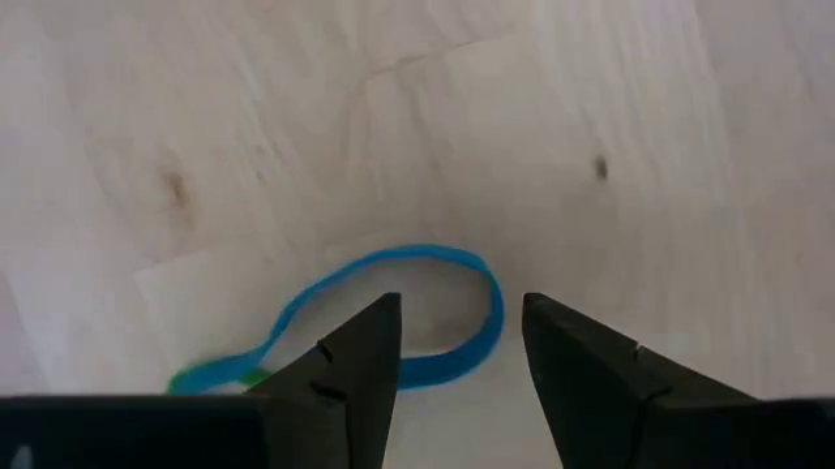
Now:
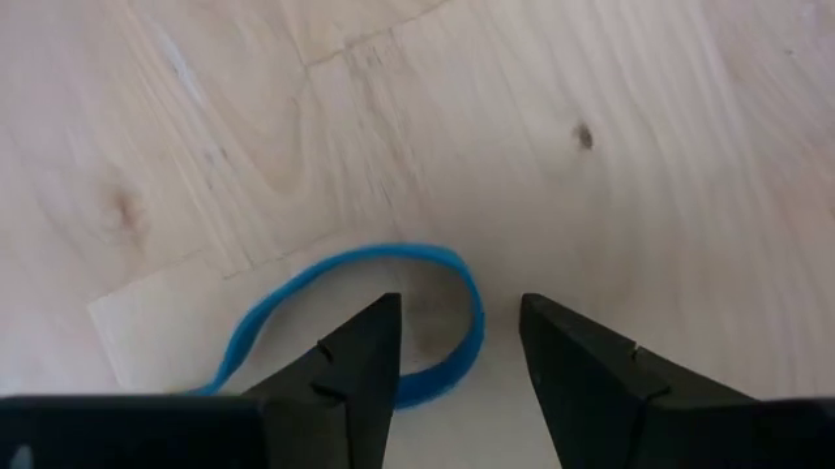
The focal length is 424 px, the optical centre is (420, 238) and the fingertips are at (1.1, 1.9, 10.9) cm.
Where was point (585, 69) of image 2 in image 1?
[606, 111]
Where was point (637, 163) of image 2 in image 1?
[644, 194]
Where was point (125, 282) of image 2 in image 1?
[173, 256]
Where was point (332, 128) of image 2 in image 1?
[378, 135]
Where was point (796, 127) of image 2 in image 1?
[779, 173]
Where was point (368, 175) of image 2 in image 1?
[407, 181]
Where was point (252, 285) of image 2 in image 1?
[291, 271]
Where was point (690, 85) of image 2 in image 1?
[693, 133]
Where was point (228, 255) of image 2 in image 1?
[272, 242]
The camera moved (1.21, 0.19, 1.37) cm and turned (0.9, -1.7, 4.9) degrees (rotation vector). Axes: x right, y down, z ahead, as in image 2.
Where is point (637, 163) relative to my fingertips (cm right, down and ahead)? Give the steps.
Same point in image 1: (644, 194)
Lens distortion: small
With the camera's turn undone = (644, 194) rotated by (-0.9, 1.7, -4.9) degrees = (656, 180)
Disparity in x = 656 - 637 = 19 px
Pixels from centre = 656 - 420 = 236 px
Depth = (focal length · move right - pixels from centre · move ahead) / disparity = (424 · 1.21 - 236 · 1.37) / 19 = (513.04 - 323.32) / 19 = 189.72 / 19 = 10.0 cm
Right of the camera = (x - centre x) · depth / focal length = (637 - 420) · 10.0 / 424 = 5.1 cm
Down from the camera = (y - centre y) · depth / focal length = (163 - 238) · 10.0 / 424 = -1.8 cm
Offset = (right, down, depth) - fingertips = (5.1, -1.8, 10.0) - (1.1, 1.9, 10.9) = (4.0, -3.7, -0.9) cm
If I closed now, would that point be between the fingertips? no
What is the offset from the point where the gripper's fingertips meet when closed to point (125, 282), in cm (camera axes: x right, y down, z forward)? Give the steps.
Same point in image 1: (173, 256)
Lens distortion: small
With the camera's turn undone = (173, 256) rotated by (-0.9, 1.7, -4.9) degrees = (192, 283)
Disparity in x = 192 - 125 = 67 px
Pixels from centre = 192 - 420 = -228 px
Depth = (focal length · move right - pixels from centre · move ahead) / disparity = (424 · 1.21 - (-228) · 1.37) / 67 = (513.04 - (-312.36)) / 67 = 825.4 / 67 = 12.3 cm
Right of the camera = (x - centre x) · depth / focal length = (125 - 420) · 12.3 / 424 = -8.6 cm
Down from the camera = (y - centre y) · depth / focal length = (282 - 238) · 12.3 / 424 = 1.3 cm
Offset = (right, down, depth) - fingertips = (-8.6, 1.3, 12.3) - (1.1, 1.9, 10.9) = (-9.7, -0.6, 1.4) cm
If I closed now, would that point be between the fingertips? no
